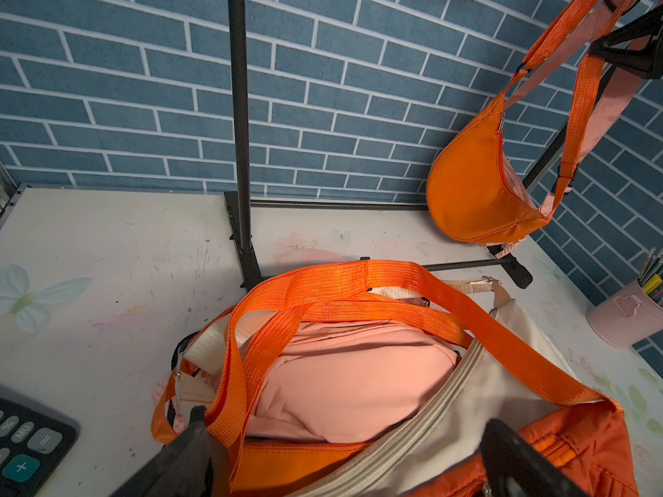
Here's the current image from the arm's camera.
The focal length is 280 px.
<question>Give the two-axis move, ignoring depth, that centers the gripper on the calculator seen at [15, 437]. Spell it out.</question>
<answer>Thirty-one centimetres to the left, sixteen centimetres down.</answer>
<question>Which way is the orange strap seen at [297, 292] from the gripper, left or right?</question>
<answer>Left.</answer>
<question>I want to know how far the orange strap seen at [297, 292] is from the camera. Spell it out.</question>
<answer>Twenty-eight centimetres.</answer>
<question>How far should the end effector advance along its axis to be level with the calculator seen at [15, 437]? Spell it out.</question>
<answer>Ten centimetres.</answer>
